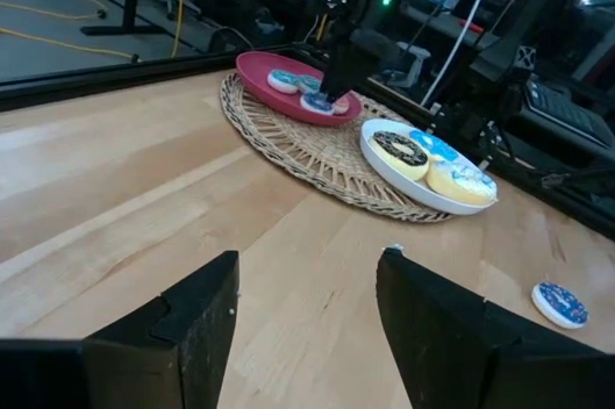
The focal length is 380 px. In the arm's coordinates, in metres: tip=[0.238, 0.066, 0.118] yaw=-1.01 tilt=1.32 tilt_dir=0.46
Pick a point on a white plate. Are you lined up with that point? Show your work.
White plate: at (416, 189)
Spot straight below the gripper: below the image
Offset right in the image ≈ 0.214 m
Offset up in the image ≈ 0.287 m
Image right, in the arm's axes = (cos(yaw), sin(yaw)) = (cos(-1.01), sin(-1.01)) = (0.532, -0.847)
Image up, in the arm's axes = (-sin(yaw), cos(yaw)) = (0.847, 0.532)
Move = offset right · image right + offset up · image up = 0.214 · (0.532, -0.847) + 0.287 · (0.847, 0.532) = (0.357, -0.029) m
Goal = tip + move = (0.238, 0.066) + (0.357, -0.029) = (0.595, 0.037) m
Length of the move = √(0.357² + (-0.029)²) = 0.358 m
Lined up (within 0.02 m)? 0.358 ≥ 0.02, so no
